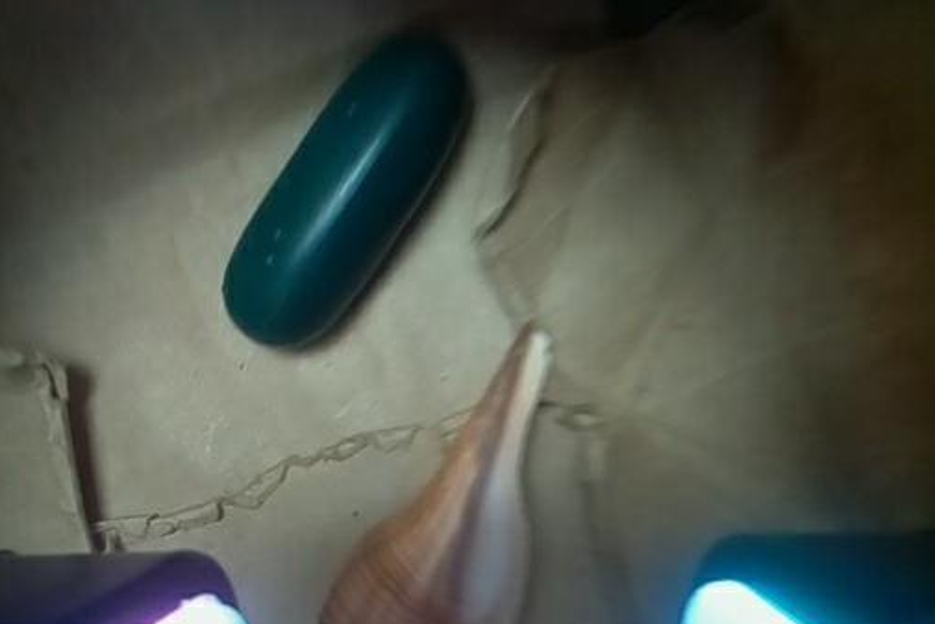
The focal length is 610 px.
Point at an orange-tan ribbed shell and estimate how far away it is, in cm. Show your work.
Position in the image: (443, 565)
Edge pixels: (415, 498), (527, 583)
Apparent size = sqrt((527 - 415)^2 + (583 - 498)^2) = 141 px
True size: about 3.0 cm
Distance from the camera = focal length * true size / apparent size = 610 * 3.0 / 141 = 13.0 cm
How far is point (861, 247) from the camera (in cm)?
11.9
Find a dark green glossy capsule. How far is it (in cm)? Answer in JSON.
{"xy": [347, 186], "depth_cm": 11.5}
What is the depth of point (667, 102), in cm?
12.8
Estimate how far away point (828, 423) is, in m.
0.129
